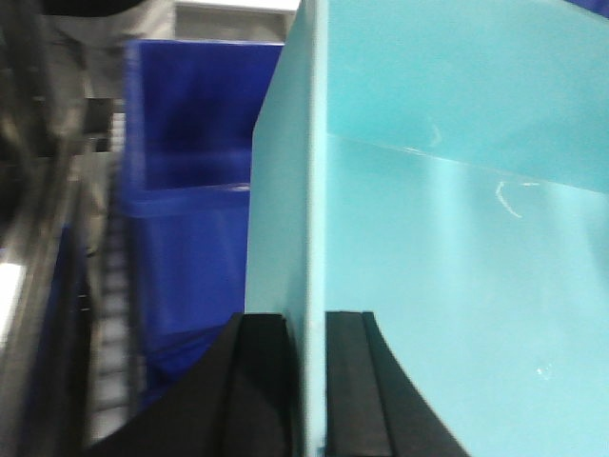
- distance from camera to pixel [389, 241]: 22 cm
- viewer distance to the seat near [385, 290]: no seat visible
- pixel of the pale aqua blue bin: [446, 238]
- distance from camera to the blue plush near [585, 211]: not in view
